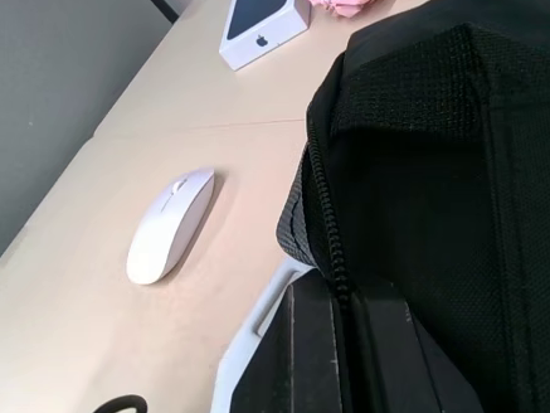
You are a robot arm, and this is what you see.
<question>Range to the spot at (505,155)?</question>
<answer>Estimated at 9.7 centimeters.</answer>
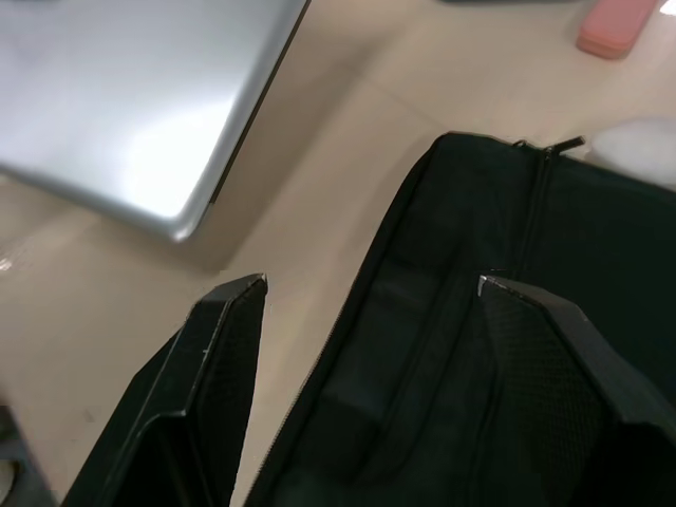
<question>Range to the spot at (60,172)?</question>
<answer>Estimated at 24.3 centimeters.</answer>
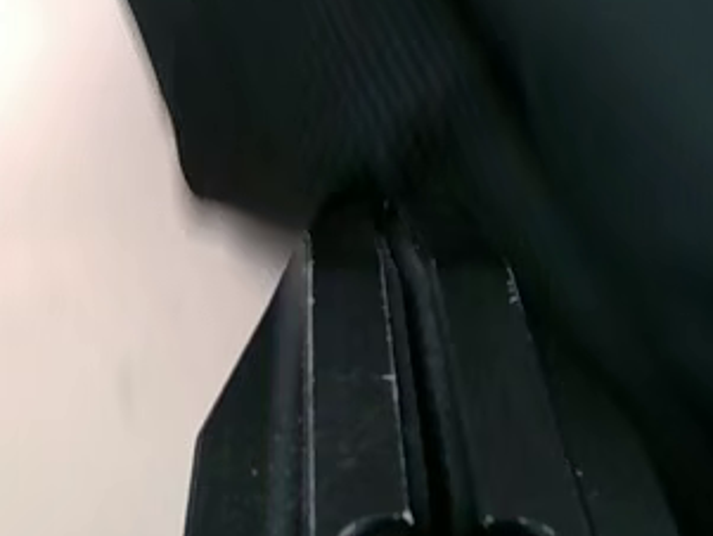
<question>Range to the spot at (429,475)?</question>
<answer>Estimated at 6.6 centimeters.</answer>
